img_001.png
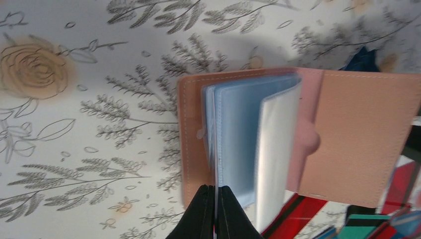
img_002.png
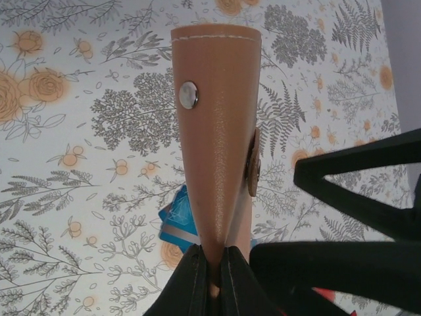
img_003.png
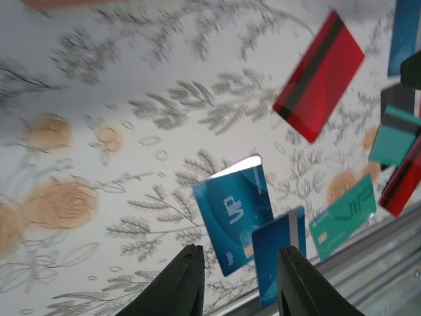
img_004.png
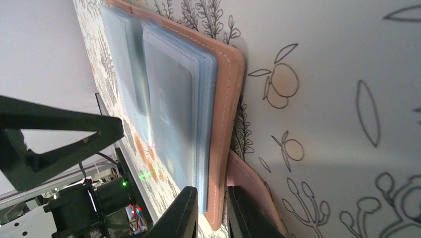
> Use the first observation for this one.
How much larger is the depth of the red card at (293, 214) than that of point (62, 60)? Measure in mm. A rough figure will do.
~113mm.
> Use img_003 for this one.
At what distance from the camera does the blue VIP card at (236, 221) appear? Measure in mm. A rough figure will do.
~208mm.
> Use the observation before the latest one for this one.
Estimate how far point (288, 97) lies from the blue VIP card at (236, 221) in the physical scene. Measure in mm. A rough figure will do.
~96mm.
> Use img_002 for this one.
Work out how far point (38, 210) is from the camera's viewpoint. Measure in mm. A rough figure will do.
~241mm.
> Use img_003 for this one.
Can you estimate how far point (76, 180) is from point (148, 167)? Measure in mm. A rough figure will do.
~37mm.
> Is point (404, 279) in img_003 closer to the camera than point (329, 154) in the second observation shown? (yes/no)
No.
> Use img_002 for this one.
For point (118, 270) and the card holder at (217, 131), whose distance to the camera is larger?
Point (118, 270).
